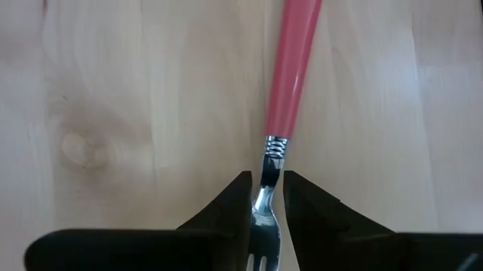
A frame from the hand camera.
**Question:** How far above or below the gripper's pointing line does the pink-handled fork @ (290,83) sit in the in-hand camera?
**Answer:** 40 mm up

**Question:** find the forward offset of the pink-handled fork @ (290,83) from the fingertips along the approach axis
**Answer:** around 19 mm

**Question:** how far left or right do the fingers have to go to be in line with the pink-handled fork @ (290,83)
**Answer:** 12 mm to the right

